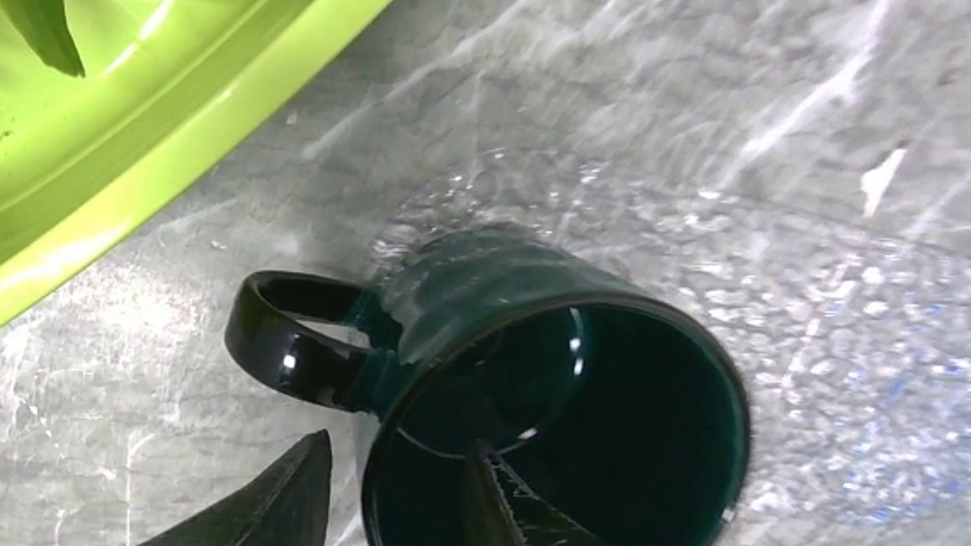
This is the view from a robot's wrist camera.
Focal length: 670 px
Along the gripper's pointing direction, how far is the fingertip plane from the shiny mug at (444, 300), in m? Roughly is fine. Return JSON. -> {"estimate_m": 0.02}
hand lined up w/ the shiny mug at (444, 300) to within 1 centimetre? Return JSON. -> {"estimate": false}
